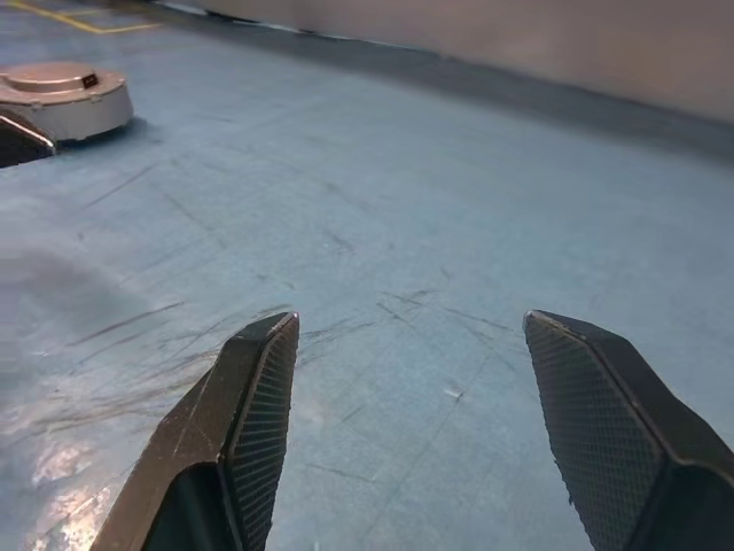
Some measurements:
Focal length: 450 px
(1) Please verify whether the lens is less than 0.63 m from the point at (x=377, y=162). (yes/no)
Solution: Yes
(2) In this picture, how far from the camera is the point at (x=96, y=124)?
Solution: Estimated at 34.5 cm.
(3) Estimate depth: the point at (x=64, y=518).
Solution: Approximately 14.1 cm.
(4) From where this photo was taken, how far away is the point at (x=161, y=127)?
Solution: 40.0 cm.
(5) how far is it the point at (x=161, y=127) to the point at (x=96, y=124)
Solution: It comes to 6.3 cm.
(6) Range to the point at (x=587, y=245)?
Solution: The point at (x=587, y=245) sits about 27.7 cm away.
